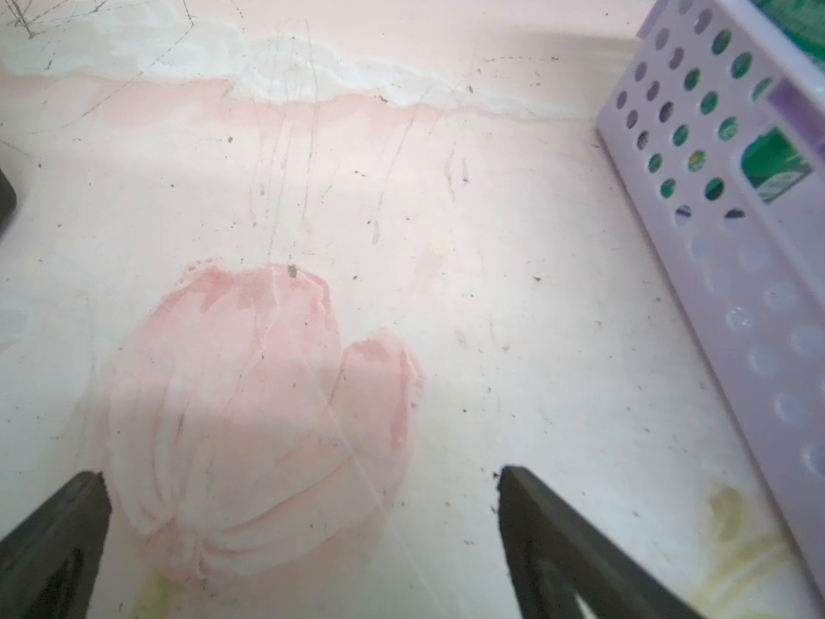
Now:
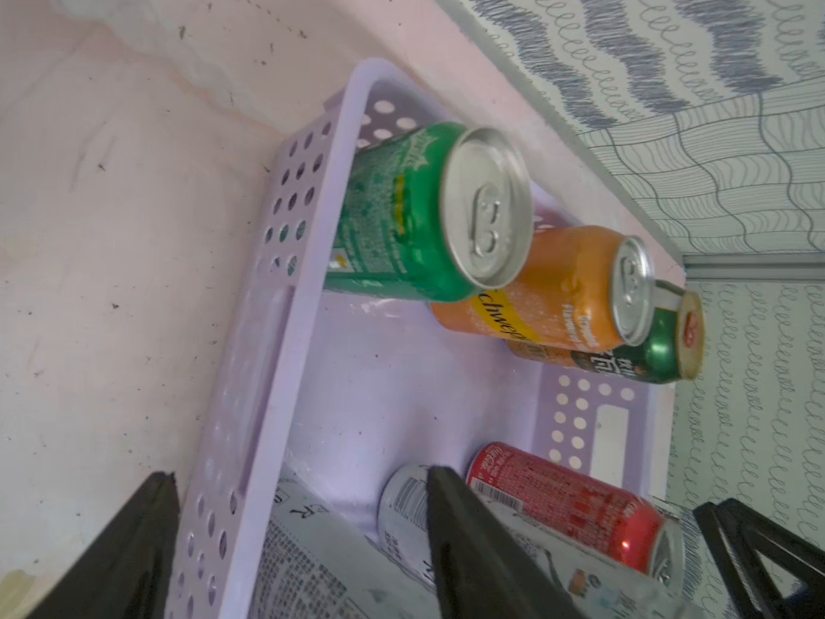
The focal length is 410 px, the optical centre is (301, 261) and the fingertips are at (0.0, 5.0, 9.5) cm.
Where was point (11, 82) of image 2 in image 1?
[386, 150]
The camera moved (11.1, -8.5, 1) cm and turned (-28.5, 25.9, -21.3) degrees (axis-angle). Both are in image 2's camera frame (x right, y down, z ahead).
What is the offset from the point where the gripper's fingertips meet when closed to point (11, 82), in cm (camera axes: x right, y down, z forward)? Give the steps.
Match in image 1: (386, 150)
Lens distortion: small
Without the rotation = (386, 150) rotated by (28.5, -25.9, 21.3) degrees = (287, -105)
Disparity in x = 287 - 11 = 276 px
Pixels from centre = 287 - 301 = -14 px
Depth = (focal length × move right - pixels from centre × move ahead) / disparity = (410 × 11.1 - (-14) × 1) / 276 = (4551 - (-14)) / 276 = 4565 / 276 = 16.5 cm
Right of the camera ≈ -11.7 cm
Down from the camera ≈ -6.8 cm
From the fingertips = (right, down, depth) - fingertips = (-11.7, -6.8, 16.5) - (0.0, 5.0, 9.5) = (-11.7, -11.8, 7.0) cm
Between the fingers? no
